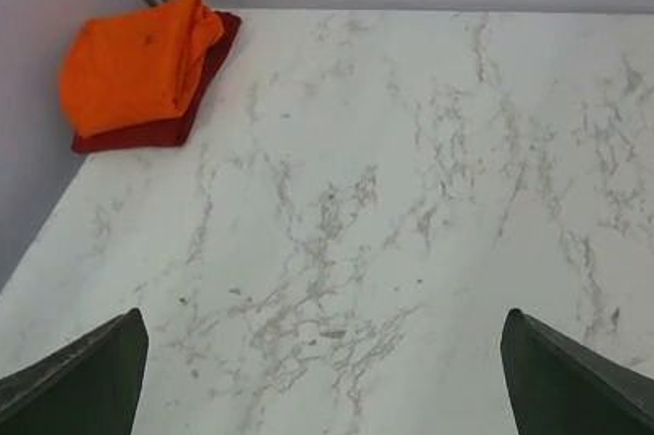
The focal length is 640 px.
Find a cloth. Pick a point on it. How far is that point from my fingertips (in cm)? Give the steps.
Where the fingertips would meet: pixel (320, 331), depth ≈ 14.9 cm
Cloth: pixel (133, 64), depth ≈ 81.0 cm
Forward = object depth − fingertip depth = 81.0 − 14.9 = 66.1 cm
Right of the fingertips ≈ -24.7 cm
Down from the fingertips ≈ -24.6 cm
Total distance = √(forward² + right² + down²) = √(66.1² + (-24.7)² + (-24.6)²) = 74.7 cm
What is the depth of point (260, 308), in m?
0.637
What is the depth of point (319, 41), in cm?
80.2
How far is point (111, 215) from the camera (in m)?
0.799
